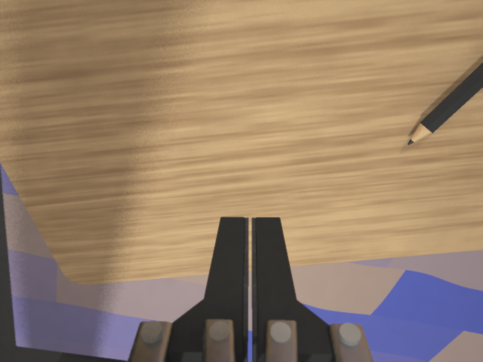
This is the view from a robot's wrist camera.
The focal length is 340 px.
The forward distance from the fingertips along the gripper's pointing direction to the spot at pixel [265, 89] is 11.3 centimeters.
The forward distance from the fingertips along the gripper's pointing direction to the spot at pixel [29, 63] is 10.7 centimeters.
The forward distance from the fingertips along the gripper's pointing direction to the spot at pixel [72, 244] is 10.3 centimeters.
